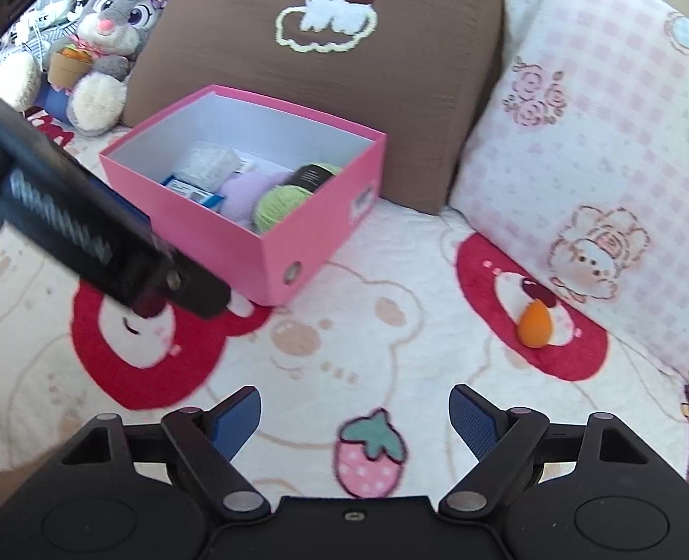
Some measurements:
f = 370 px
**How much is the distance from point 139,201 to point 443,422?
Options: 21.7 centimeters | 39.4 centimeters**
39.4 centimeters

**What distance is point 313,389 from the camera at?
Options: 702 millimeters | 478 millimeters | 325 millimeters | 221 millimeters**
325 millimeters

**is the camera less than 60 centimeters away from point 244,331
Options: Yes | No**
Yes

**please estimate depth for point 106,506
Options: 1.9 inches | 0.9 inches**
1.9 inches

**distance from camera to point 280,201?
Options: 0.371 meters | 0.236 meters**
0.371 meters

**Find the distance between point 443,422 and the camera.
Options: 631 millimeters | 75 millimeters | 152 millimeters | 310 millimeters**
310 millimeters

